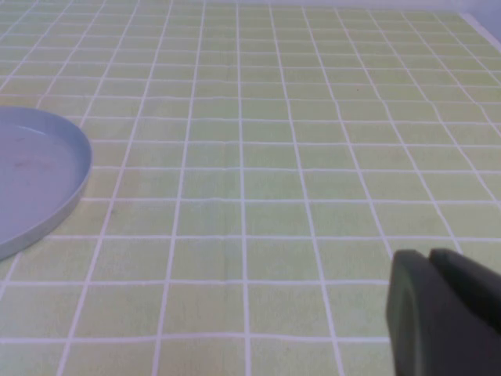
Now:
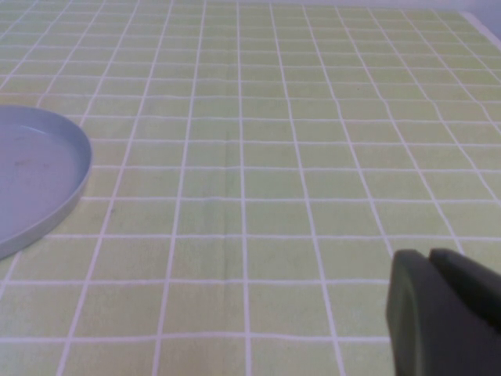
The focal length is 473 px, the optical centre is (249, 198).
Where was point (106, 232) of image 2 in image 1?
[106, 233]
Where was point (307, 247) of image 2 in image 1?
[306, 247]
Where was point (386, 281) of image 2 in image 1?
[385, 282]
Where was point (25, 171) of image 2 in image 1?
[25, 172]
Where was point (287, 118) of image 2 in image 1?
[287, 119]
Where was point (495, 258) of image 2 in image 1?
[494, 258]
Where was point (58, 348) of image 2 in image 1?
[58, 348]
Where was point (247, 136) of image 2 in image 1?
[247, 137]
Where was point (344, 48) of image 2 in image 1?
[343, 50]
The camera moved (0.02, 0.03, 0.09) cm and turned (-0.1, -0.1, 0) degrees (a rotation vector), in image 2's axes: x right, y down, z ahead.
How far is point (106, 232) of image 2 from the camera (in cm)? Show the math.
Same point in image 1: (106, 233)
Lens distortion: small
With the camera's turn undone = (106, 233) rotated by (0.1, 0.1, 0) degrees = (107, 232)
Shift in x = 107 - 106 = 1 px, too small to triangulate
Estimated depth ~ 34.0 cm
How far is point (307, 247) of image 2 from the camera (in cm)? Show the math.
Same point in image 1: (306, 247)
Lens distortion: small
With the camera's turn undone = (306, 247) rotated by (0.1, 0.1, 0) degrees = (307, 246)
Shift in y = 246 - 247 = -1 px, too small to triangulate
Estimated depth ~ 33.7 cm
